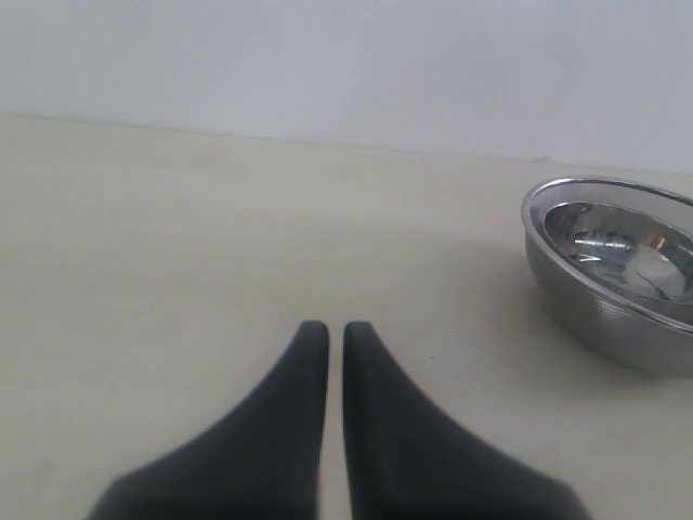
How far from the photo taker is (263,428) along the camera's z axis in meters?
0.077

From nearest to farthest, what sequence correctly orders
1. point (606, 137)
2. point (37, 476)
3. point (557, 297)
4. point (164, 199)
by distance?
point (37, 476), point (557, 297), point (164, 199), point (606, 137)

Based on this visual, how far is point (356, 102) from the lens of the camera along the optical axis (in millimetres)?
655

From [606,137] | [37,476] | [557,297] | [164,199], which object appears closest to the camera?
[37,476]

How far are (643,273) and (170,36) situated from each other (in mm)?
527

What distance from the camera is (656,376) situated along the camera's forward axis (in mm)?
374

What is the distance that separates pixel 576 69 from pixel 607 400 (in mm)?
449

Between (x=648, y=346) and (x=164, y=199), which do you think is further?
(x=164, y=199)

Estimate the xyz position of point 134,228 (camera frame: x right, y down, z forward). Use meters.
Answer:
(-0.182, -0.007, 0.464)

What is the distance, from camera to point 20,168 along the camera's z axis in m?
0.532

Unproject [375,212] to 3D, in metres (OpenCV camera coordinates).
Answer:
(0.031, -0.023, 0.535)

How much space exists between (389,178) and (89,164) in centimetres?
32.1

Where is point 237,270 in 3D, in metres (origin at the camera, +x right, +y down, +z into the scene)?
(-0.086, 0.028, 0.429)

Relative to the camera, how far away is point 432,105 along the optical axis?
26.22 inches

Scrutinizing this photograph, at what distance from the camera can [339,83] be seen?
0.639 m

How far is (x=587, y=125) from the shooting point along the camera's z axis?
0.700 meters

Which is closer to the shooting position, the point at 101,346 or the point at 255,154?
the point at 101,346

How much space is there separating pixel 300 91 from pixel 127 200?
248 millimetres

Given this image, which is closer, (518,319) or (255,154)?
(518,319)

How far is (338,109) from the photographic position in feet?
2.162

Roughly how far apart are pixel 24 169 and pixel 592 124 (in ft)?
2.183

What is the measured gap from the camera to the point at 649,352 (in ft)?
1.091

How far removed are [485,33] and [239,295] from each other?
426 mm
